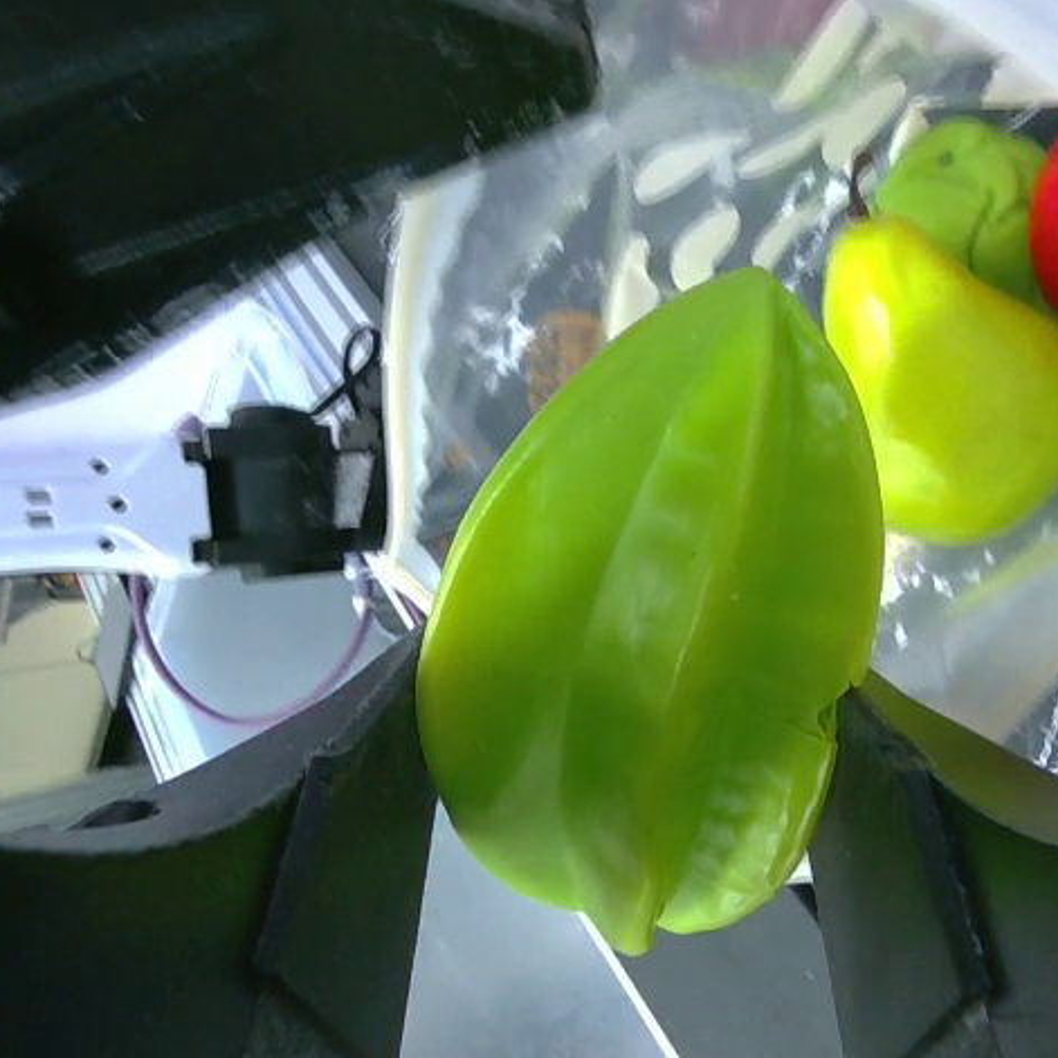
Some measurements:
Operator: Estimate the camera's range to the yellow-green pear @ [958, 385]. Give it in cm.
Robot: 22.4
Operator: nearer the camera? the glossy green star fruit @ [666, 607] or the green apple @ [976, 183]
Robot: glossy green star fruit
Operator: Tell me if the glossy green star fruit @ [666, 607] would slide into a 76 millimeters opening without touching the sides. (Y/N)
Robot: Y.
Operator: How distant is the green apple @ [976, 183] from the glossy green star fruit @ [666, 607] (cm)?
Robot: 20.9
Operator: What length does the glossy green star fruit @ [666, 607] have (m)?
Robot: 0.086
